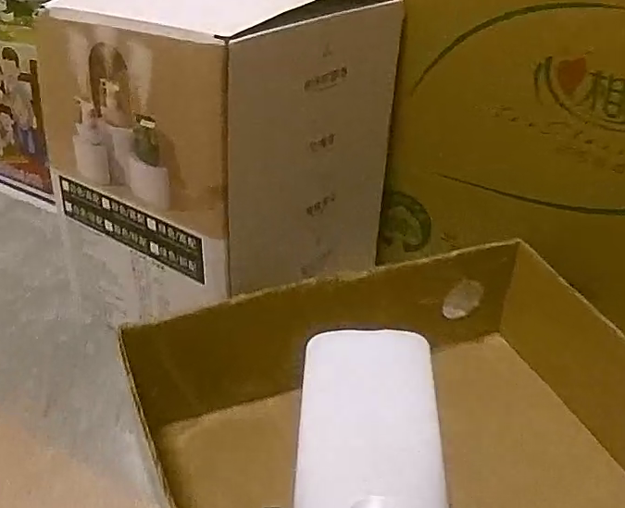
(1) Depth of the spot at pixel [79, 208] minus depth of the spot at pixel [311, 477]? Tell me briefly.
Solution: It's 190 mm deeper.
(2) distance from camera to the spot at pixel [19, 418]? Tell me briefly.
Solution: It's 318 mm away.
(3) What is the distance between the camera and the spot at pixel [232, 247]? Tell me briefly.
Solution: Around 292 mm.
(4) What's the camera depth reading for the spot at pixel [568, 452]? Tell me briefly.
Solution: It's 307 mm away.
(5) Say the depth of the spot at pixel [584, 126]. Tell me briefly.
Solution: Somewhere near 314 mm.
(6) From the camera, how far is the spot at pixel [76, 355]? Tell me briefly.
Solution: Looks like 358 mm.
(7) How far does the spot at pixel [232, 247] sit from the spot at pixel [79, 208]? Tell me briefly.
Solution: Roughly 106 mm in a straight line.
